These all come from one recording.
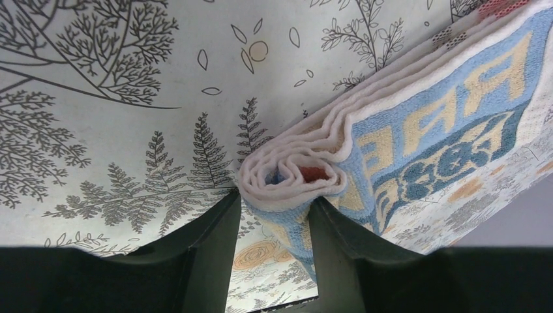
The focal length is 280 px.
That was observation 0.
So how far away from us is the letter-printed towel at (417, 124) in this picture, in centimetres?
14.2
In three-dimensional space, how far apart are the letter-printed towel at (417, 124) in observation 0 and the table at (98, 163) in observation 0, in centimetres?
14.3
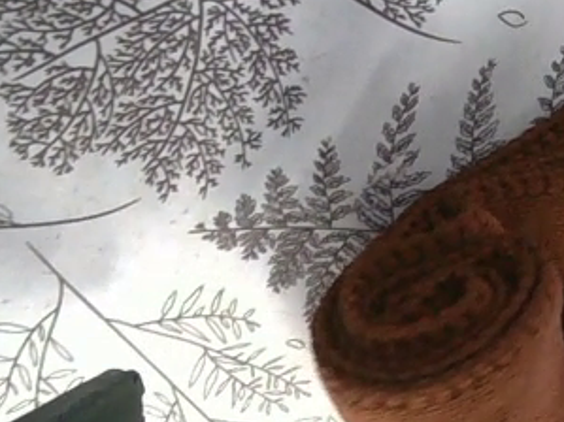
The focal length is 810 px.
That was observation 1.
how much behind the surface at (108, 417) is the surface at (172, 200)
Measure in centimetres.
3.3
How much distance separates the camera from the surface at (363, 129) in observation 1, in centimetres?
17.0
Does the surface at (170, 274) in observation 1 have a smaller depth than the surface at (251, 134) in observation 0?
No.
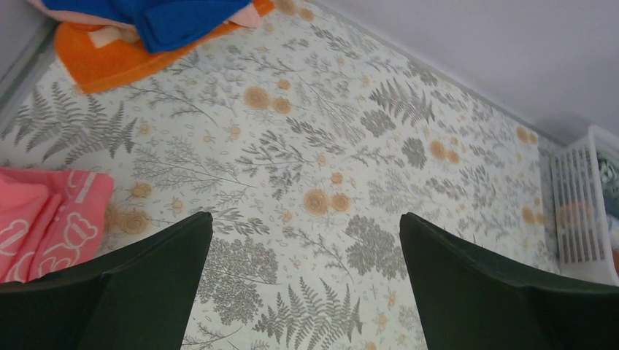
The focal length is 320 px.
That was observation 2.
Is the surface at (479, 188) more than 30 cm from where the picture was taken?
Yes.
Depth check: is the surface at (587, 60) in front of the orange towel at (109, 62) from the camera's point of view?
No.
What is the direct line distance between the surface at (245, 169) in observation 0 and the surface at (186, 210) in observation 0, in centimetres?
3.9
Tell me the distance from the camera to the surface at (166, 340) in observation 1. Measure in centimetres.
18.2
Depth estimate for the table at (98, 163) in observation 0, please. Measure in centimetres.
9.9
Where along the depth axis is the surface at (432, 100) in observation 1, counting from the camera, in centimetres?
17.1
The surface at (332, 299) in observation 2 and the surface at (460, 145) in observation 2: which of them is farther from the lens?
surface at (460, 145) in observation 2
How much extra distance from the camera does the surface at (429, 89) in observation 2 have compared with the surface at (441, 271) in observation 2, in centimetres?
54.5
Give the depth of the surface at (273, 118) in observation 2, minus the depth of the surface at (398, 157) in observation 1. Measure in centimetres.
30.4
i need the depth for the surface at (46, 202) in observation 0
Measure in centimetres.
10.1
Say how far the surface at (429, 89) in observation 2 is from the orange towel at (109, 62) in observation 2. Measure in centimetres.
56.3
